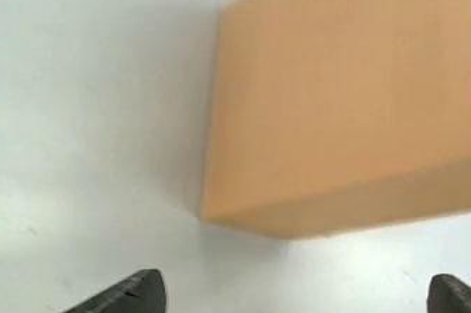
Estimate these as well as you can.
<question>How far in front of the end effector tip, along its axis, is the tan paper bag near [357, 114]? Measure in mm.</question>
<answer>200 mm</answer>
<question>What left-right shift would put the TCP in line with the tan paper bag? Measure in mm.</question>
<answer>32 mm right</answer>
